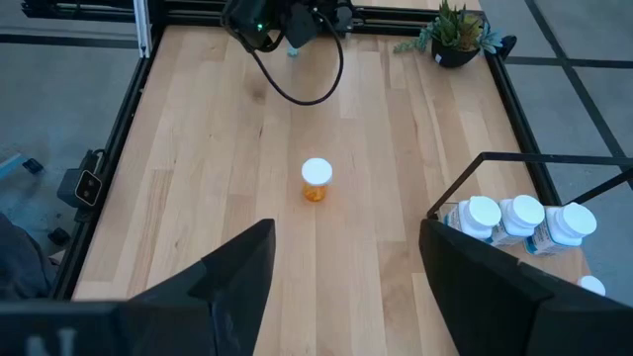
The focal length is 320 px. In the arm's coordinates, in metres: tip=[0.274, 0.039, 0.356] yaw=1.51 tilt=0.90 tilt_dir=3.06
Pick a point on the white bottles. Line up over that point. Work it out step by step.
White bottles: pixel (520, 218)
Spot straight below the gripper: (312, 332)
Error right in the image ≈ 0.246 m
Error up in the image ≈ 0.114 m
Image right, in the arm's axes = (cos(yaw), sin(yaw)) = (cos(1.51), sin(1.51)) = (0.061, 0.998)
Image up, in the arm's axes = (-sin(yaw), cos(yaw)) = (-0.998, 0.061)
Move = error right × image right + error up × image up = 0.246 × (0.061, 0.998) + 0.114 × (-0.998, 0.061) = (-0.099, 0.252) m
Goal = tip + move = (0.274, 0.039) + (-0.099, 0.252) = (0.175, 0.291) m
Length of the move = √((-0.099)² + 0.252²) = 0.271 m
Lined up before the move (within 0.02 m)? 0.271 ≥ 0.02, so no
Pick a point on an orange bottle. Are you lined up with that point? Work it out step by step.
Orange bottle: pixel (316, 180)
Spot straight below the gripper: (312, 332)
Error right in the image ≈ 0.001 m
Error up in the image ≈ 0.192 m
Image right, in the arm's axes = (cos(yaw), sin(yaw)) = (cos(1.51), sin(1.51)) = (0.061, 0.998)
Image up, in the arm's axes = (-sin(yaw), cos(yaw)) = (-0.998, 0.061)
Move = error right × image right + error up × image up = 0.001 × (0.061, 0.998) + 0.192 × (-0.998, 0.061) = (-0.192, 0.013) m
Goal = tip + move = (0.274, 0.039) + (-0.192, 0.013) = (0.082, 0.052) m
Length of the move = √((-0.192)² + 0.013²) = 0.192 m
Lined up (within 0.02 m)? 0.192 ≥ 0.02, so no
